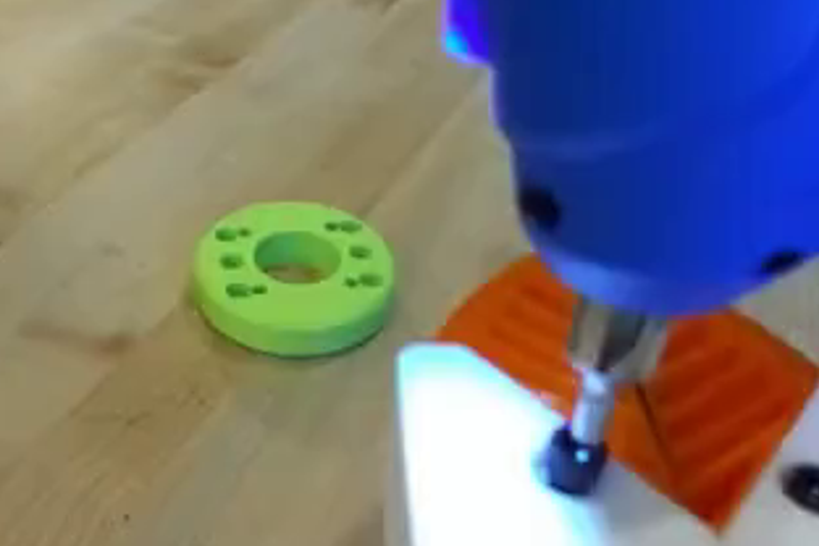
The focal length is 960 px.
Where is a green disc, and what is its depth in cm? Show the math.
Location: (295, 282)
Edge pixels: (195, 279), (392, 279)
Size in pixels = 392 - 195 = 197 px
Physical size ≈ 8.4 cm
Depth = focal length × physical size / size in pixels = 960 × 8.4 / 197 = 40.9 cm
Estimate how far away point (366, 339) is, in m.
0.407
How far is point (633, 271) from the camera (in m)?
0.103
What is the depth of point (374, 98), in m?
0.580
